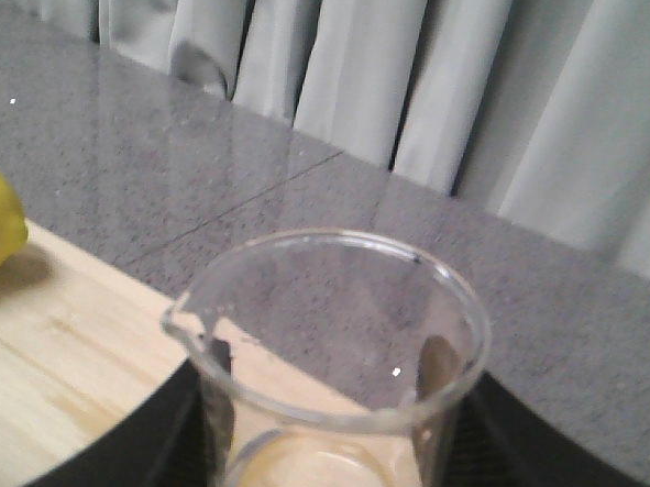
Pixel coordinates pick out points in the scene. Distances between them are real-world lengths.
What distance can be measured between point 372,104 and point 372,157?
0.176ft

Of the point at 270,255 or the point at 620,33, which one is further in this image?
the point at 620,33

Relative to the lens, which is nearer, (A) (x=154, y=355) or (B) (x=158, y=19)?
(A) (x=154, y=355)

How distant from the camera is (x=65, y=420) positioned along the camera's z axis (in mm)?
218

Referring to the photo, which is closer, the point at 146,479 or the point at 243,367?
the point at 146,479

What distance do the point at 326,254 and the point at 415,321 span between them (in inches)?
0.91

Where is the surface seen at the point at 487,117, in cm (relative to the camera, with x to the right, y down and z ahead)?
(14.9, -11.6, 49.2)

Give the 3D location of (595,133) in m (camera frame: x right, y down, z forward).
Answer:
(0.220, -0.090, 0.438)

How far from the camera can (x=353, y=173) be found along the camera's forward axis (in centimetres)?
51.9

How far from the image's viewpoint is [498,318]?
0.370 metres

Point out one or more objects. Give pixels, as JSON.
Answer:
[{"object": "beaker", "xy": [332, 354]}]

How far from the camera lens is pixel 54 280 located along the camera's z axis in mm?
284

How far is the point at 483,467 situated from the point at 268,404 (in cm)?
3.4

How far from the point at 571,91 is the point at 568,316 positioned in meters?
0.179

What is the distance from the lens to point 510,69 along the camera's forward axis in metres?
0.468

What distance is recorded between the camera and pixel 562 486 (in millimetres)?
65

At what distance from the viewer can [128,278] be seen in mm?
296

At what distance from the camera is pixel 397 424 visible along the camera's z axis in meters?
0.076
